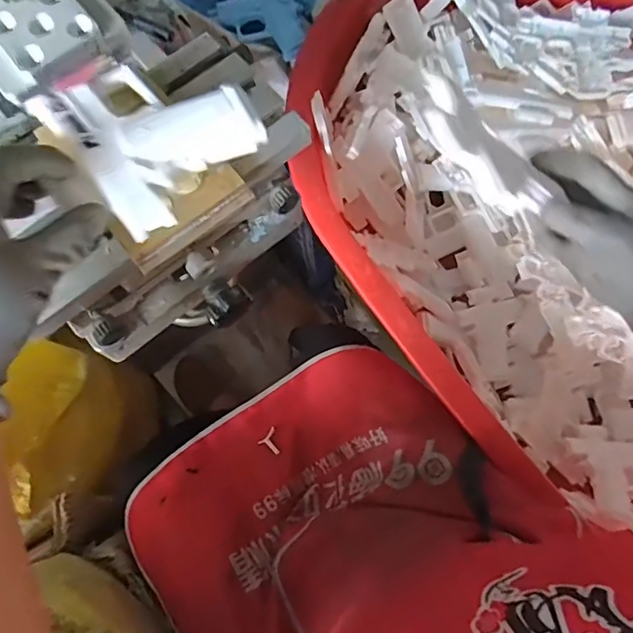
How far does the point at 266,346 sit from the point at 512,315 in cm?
56.9

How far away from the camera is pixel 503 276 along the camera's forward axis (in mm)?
751

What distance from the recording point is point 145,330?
0.42 meters

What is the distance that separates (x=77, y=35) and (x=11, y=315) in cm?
13.6

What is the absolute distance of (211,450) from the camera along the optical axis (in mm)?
635

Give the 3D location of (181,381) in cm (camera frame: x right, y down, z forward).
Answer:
(-27.9, 13.4, 109.2)

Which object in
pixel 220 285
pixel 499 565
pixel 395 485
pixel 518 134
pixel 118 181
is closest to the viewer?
pixel 118 181

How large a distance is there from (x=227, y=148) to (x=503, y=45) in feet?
1.81

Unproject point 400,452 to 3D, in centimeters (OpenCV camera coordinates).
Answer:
(9.2, 14.9, 57.7)

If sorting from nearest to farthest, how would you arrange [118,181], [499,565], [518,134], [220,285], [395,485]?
1. [118,181]
2. [499,565]
3. [220,285]
4. [395,485]
5. [518,134]

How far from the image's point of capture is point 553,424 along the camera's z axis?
693mm

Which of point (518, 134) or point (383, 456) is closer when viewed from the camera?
point (383, 456)

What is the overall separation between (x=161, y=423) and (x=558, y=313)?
0.76 meters

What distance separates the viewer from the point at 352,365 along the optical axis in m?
0.62

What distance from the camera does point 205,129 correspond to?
0.32 metres

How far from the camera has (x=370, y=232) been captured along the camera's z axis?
0.78 metres

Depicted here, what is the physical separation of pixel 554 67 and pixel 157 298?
2.063 ft

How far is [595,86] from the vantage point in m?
0.69

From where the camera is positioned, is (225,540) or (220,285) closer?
(220,285)

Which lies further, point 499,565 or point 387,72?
point 387,72

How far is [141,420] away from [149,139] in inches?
30.32

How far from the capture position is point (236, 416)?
0.66 meters

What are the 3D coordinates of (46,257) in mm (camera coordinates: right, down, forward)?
(-140, -31, 272)
